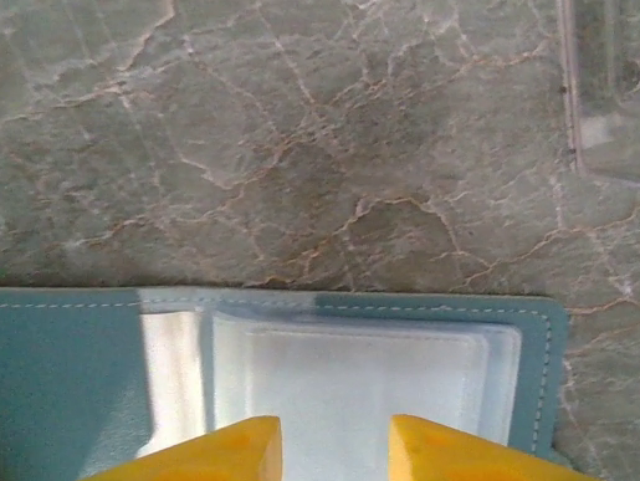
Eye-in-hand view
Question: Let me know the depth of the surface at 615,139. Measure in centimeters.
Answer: 10.0 centimeters.

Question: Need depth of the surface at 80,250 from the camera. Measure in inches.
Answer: 4.7 inches or so.

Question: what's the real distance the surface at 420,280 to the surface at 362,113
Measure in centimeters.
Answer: My estimate is 4.0 centimeters.

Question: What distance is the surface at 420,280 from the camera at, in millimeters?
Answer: 113 millimeters from the camera.

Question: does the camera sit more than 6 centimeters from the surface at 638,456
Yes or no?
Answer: Yes

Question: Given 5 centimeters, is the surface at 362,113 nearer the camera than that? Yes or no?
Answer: No

